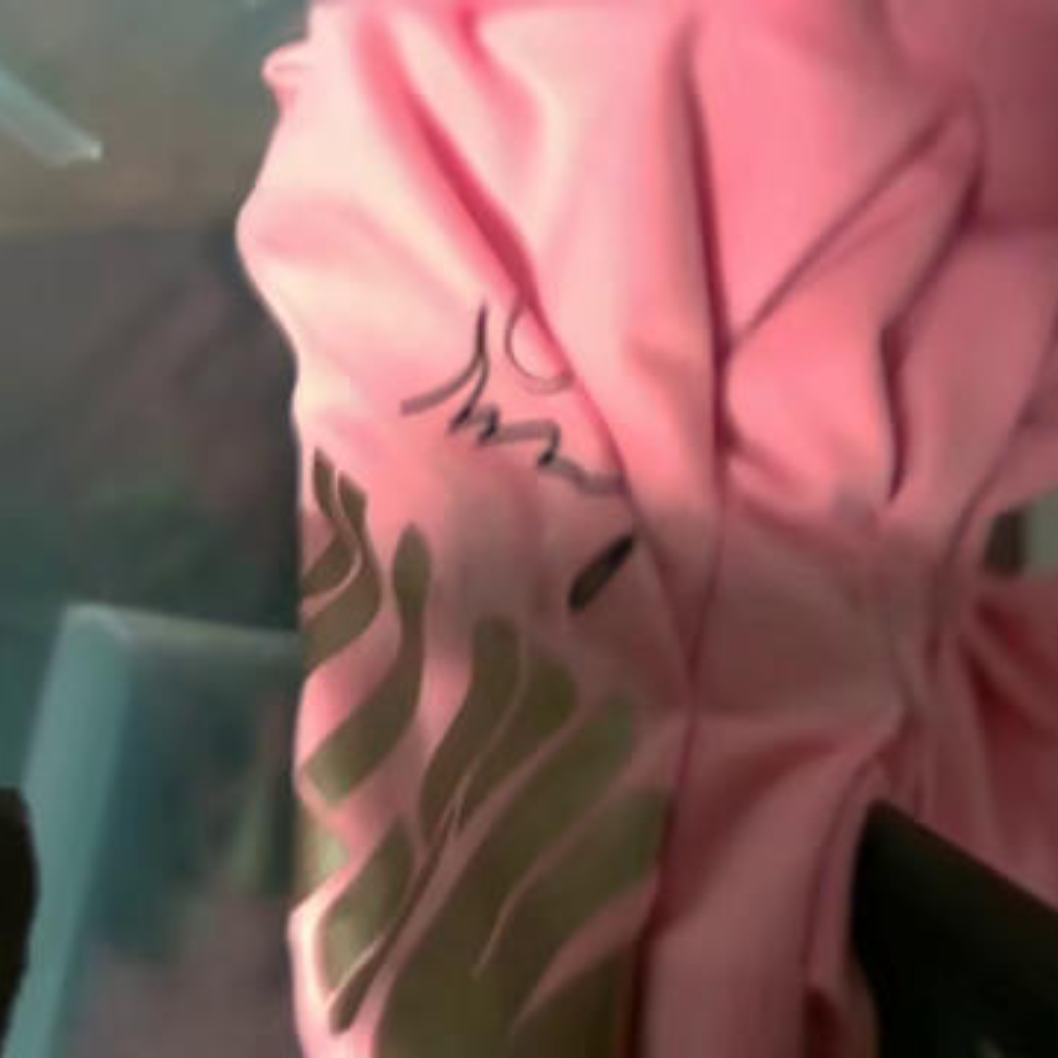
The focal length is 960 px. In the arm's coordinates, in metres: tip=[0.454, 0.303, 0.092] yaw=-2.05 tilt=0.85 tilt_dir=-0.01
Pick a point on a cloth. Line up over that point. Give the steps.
Cloth: at (747, 274)
Where the gripper would land: (442, 874)
Error right in the image: about 0.035 m
Error up in the image: about 0.062 m
Image right, in the arm's axes = (cos(yaw), sin(yaw)) = (cos(-2.05), sin(-2.05)) = (-0.461, -0.887)
Image up, in the arm's axes = (-sin(yaw), cos(yaw)) = (0.887, -0.461)
Move = error right * image right + error up * image up = 0.035 * (-0.461, -0.887) + 0.062 * (0.887, -0.461) = (0.039, -0.060) m
New position = tip + move = (0.454, 0.303) + (0.039, -0.060) = (0.493, 0.243) m
Length of the move = sqrt(0.039^2 + (-0.060)^2) = 0.072 m
Lined up before the move (within 0.02 m)? 0.072 >= 0.02, so no
